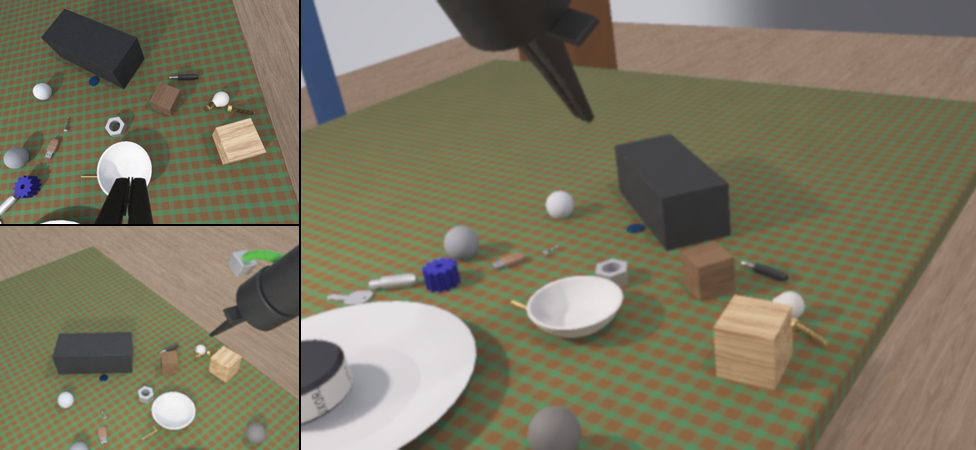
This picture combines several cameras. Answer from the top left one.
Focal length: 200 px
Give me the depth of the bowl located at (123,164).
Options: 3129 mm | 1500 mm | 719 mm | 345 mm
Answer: 345 mm
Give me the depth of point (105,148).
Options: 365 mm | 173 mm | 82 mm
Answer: 365 mm
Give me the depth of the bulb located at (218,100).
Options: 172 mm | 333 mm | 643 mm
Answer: 333 mm
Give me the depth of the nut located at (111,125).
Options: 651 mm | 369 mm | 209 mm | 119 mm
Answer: 369 mm
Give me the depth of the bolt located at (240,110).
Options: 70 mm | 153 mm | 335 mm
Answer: 335 mm
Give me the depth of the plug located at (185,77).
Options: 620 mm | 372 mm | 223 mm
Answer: 372 mm
